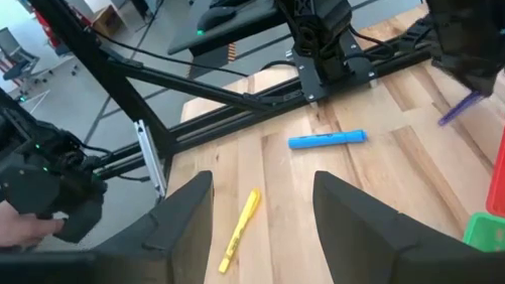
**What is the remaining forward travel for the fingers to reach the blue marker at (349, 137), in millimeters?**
362 millimeters

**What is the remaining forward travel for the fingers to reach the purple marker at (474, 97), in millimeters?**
317 millimeters

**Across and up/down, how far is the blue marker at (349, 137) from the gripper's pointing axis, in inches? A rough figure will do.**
right: 6 inches, down: 5 inches

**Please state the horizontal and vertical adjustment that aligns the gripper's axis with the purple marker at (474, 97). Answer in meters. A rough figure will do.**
right: 0.30 meters, down: 0.05 meters

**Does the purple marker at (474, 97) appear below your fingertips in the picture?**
no

